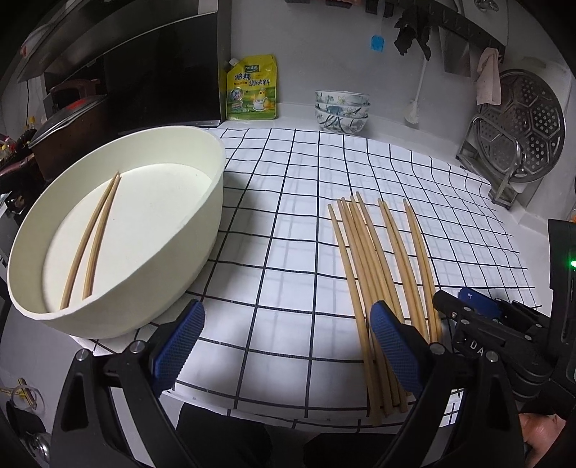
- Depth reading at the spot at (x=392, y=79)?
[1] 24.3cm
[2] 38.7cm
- [2]
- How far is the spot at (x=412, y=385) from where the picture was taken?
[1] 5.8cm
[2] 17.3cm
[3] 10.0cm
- [1]
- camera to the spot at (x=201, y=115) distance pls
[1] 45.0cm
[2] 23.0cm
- [1]
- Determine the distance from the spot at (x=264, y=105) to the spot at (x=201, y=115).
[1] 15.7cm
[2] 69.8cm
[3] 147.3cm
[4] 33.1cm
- [1]
